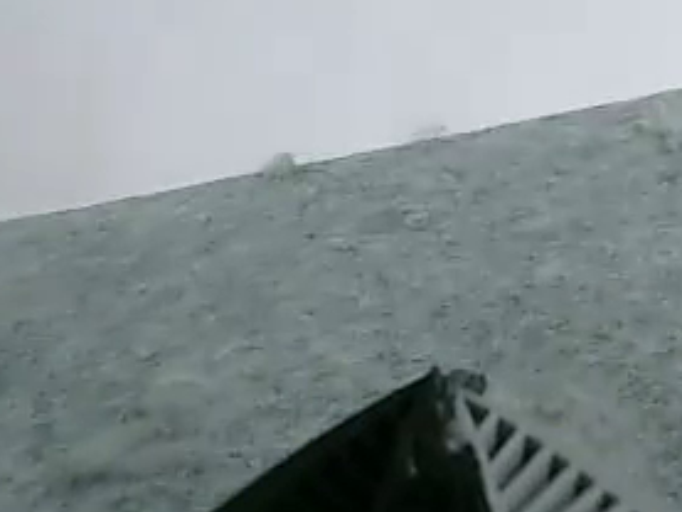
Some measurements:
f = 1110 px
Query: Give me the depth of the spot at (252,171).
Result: Approximately 46.6 cm.
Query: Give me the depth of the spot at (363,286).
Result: Approximately 38.0 cm.
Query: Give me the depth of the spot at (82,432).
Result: Approximately 34.5 cm.
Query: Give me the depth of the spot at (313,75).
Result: Approximately 44.8 cm.
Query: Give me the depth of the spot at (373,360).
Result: Approximately 34.4 cm.
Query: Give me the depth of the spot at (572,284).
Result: Approximately 35.6 cm.
